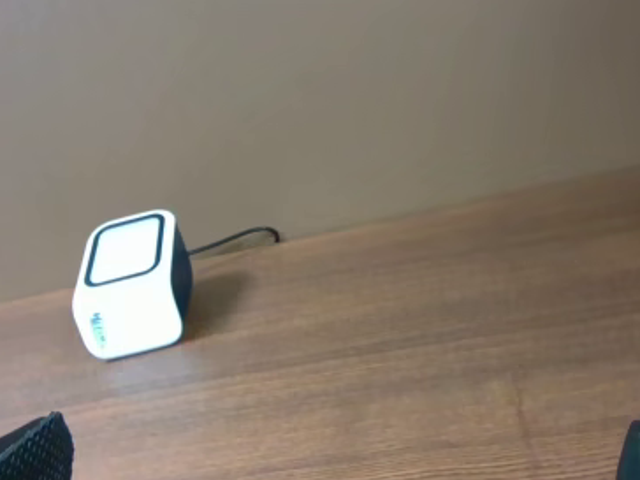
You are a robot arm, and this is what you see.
the scanner seen at column 134, row 285 distance (gripper tips):
0.430 m
